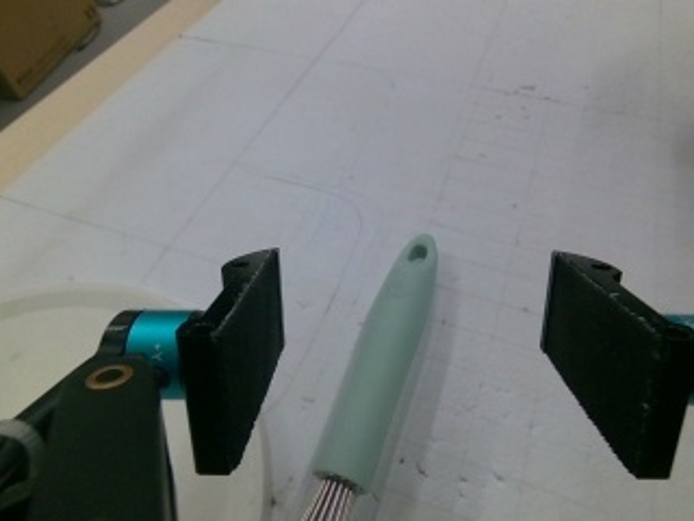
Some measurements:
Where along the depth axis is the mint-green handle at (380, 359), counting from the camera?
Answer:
18.8 centimetres
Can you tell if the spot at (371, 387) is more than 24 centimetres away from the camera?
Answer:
No
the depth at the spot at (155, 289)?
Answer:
24.5 centimetres
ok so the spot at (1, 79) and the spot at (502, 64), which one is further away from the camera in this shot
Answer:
The spot at (1, 79)
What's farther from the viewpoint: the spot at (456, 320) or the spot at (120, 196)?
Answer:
The spot at (120, 196)
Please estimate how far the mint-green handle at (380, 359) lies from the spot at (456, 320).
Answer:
5.3 centimetres
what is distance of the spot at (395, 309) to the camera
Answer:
20.3 centimetres
